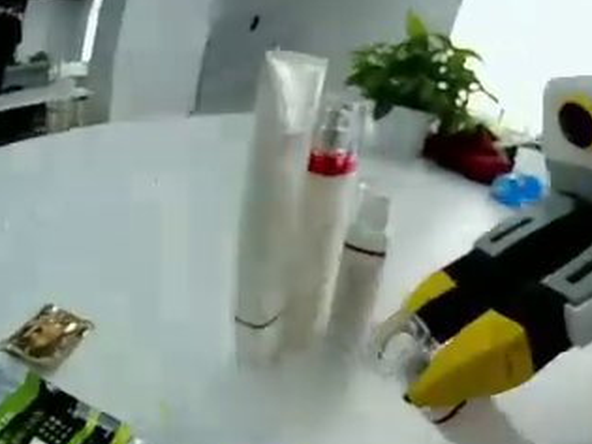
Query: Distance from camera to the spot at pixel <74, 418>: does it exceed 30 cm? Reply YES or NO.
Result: NO
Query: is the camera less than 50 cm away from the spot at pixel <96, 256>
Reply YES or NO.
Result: YES
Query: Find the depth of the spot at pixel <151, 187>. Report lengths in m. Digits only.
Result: 0.545
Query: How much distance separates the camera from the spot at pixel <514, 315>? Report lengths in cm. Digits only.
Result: 12.7
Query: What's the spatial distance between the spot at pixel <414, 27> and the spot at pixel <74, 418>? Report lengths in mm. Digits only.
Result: 1072
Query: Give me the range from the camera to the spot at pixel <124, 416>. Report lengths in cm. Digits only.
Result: 19.7
